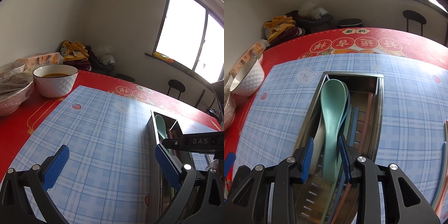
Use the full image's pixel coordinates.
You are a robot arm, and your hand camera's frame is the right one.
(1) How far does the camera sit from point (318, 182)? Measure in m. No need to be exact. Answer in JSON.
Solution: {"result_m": 0.13}
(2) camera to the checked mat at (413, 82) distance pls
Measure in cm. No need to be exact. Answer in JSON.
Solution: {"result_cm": 17}
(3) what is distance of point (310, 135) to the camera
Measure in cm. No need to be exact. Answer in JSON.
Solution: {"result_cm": 14}
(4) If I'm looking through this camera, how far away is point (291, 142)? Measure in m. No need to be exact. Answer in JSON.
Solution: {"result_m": 0.17}
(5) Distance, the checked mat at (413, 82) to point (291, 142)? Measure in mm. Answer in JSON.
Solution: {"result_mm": 258}
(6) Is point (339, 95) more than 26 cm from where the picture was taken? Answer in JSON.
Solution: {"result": false}
